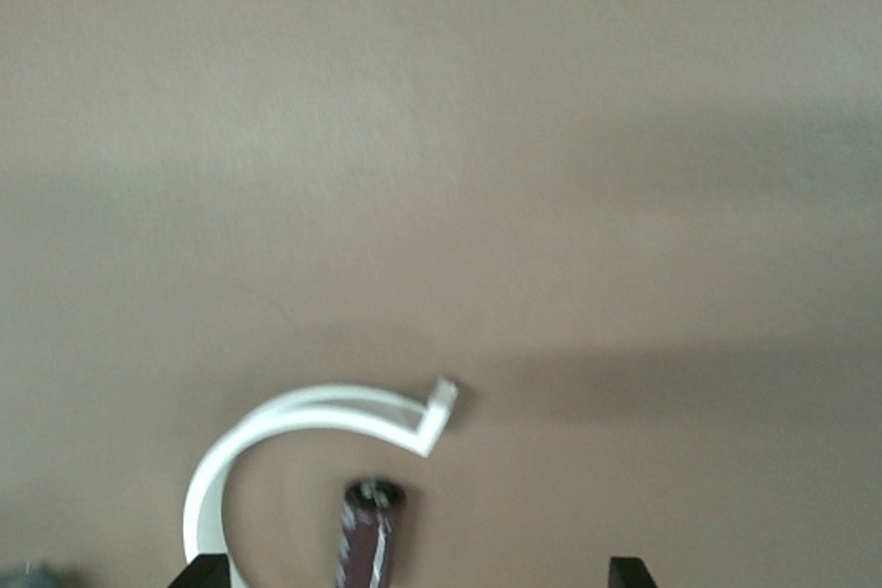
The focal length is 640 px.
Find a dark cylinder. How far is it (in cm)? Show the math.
Location: (369, 545)
Endpoints: (340, 546), (396, 552)
Size in the image = √((396 − 340)² + (552 − 546)²) = 56 px
Real size ≈ 2.6 cm
Distance = focal length × real size ÷ size in the image = 640 × 2.6 ÷ 56 = 29.7 cm
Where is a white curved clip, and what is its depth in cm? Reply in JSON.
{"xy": [225, 474], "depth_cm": 31.7}
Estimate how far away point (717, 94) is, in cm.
24.0
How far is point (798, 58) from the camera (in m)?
0.233
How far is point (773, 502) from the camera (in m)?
0.287
